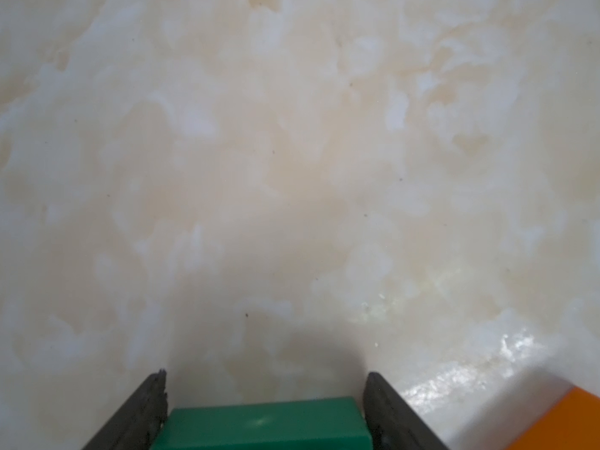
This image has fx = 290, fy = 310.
Question: I'd like to know how much farther the surface at 326,303 is than the surface at 200,434 from where the camera is. Report lengths in mm. Answer in JSON.
Answer: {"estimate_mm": 20}

Question: Camera-to-surface at 314,123 range? Report lengths in mm. Answer in JSON.
Answer: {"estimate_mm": 101}

Question: Is the separation between the surface at 285,354 and the camera under 60 millimeters? Answer in JSON.
Answer: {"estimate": false}

Question: Range to the orange brick at 590,444? Report lengths in mm. Answer in JSON.
Answer: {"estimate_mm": 90}

